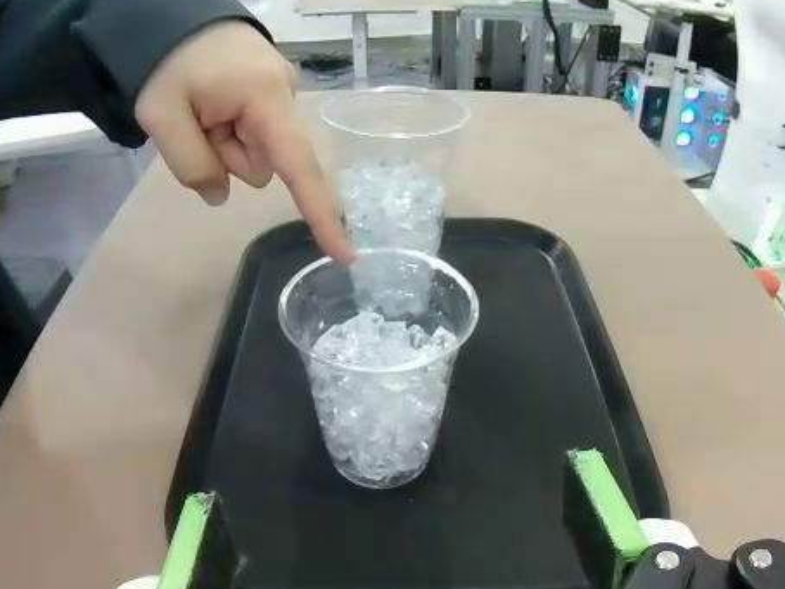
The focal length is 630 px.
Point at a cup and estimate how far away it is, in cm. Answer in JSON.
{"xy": [357, 368], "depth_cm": 26.0}
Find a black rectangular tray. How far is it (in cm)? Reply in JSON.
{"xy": [467, 538], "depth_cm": 30.5}
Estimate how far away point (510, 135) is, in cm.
70.5
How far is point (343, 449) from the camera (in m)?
0.32
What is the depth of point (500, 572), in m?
0.29
